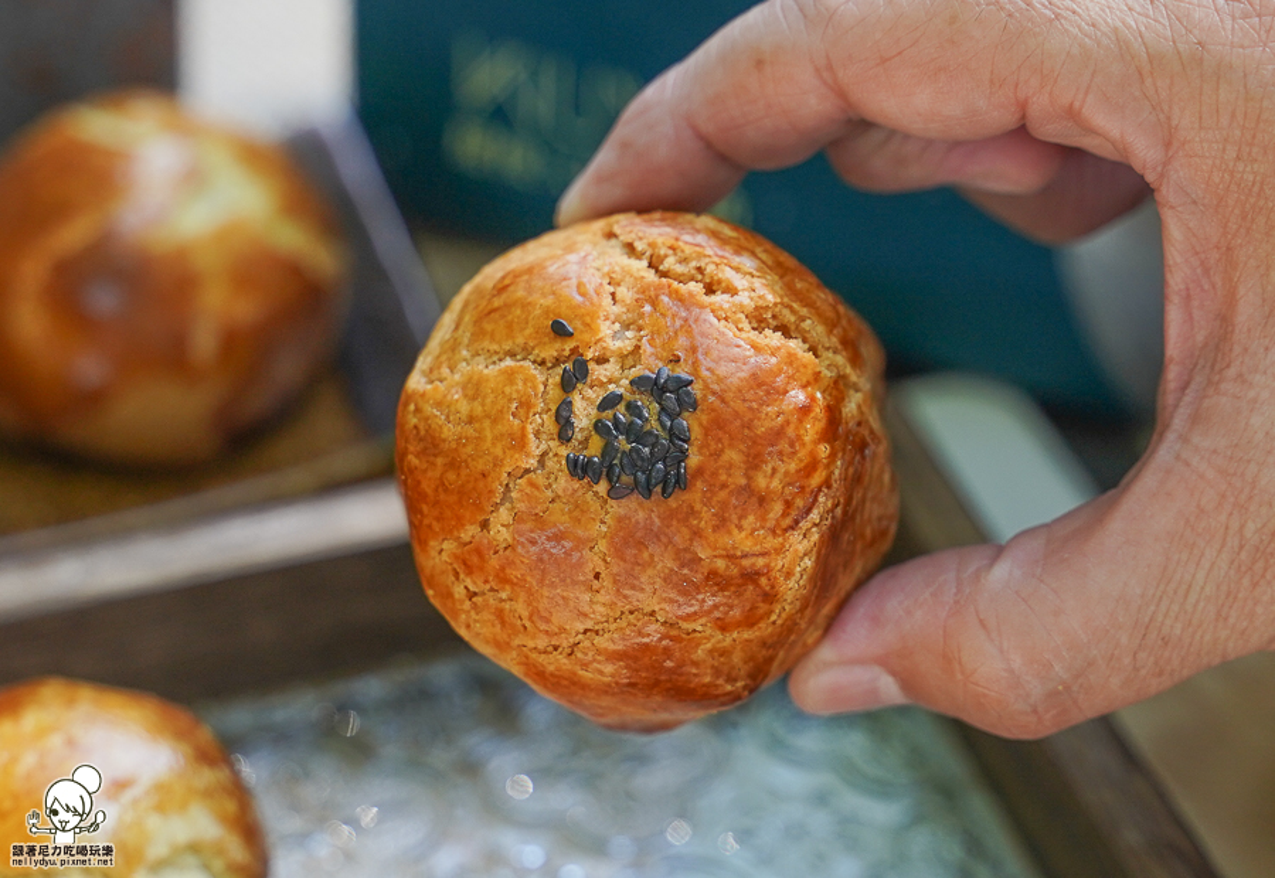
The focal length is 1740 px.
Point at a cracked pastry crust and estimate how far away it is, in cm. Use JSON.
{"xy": [641, 557], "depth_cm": 20.1}
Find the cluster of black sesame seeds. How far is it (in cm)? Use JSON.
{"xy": [632, 431], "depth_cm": 19.8}
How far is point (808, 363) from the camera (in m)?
0.206
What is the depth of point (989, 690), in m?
0.217
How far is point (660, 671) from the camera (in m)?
0.208
